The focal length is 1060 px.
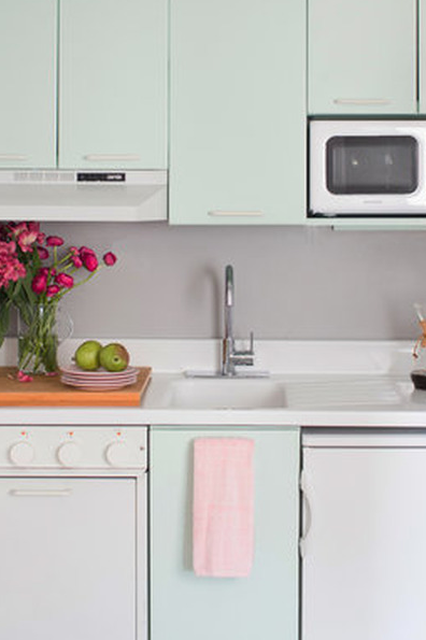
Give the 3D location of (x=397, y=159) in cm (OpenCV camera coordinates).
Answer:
(52, -46, 298)

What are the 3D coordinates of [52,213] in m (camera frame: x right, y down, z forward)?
(-0.47, -0.31, 3.08)

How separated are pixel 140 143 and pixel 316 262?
735 mm

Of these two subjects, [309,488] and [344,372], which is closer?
[309,488]

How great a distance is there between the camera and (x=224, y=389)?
10.8 ft

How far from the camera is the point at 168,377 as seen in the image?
336 cm

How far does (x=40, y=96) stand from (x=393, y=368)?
1389mm

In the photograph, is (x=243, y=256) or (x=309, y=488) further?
(x=243, y=256)

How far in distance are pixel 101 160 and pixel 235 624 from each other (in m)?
1.32

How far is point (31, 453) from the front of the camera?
282 centimetres

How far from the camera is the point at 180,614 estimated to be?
288 centimetres

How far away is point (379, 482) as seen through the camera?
283 cm

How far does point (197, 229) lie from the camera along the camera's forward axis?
338 cm

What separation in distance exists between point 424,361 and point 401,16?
1082mm

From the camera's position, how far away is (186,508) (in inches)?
112

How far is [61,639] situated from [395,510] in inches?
37.4

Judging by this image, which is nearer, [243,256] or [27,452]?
[27,452]

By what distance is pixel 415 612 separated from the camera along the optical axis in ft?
9.39

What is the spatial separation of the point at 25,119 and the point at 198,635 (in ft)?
4.91

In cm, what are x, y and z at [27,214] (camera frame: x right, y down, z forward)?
(-54, -31, 308)

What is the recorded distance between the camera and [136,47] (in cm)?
297
